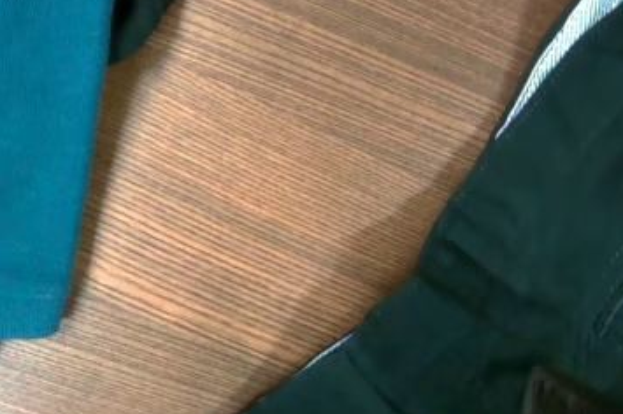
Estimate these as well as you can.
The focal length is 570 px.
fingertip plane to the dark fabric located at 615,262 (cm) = 14.8
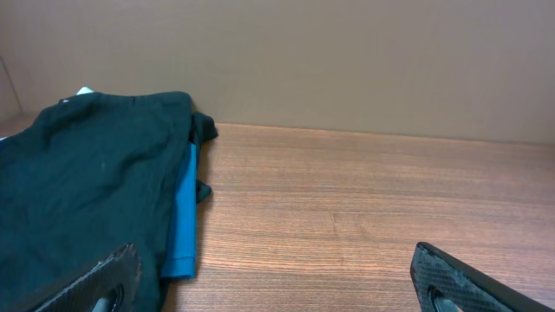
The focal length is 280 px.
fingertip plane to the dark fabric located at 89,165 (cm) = 22.7
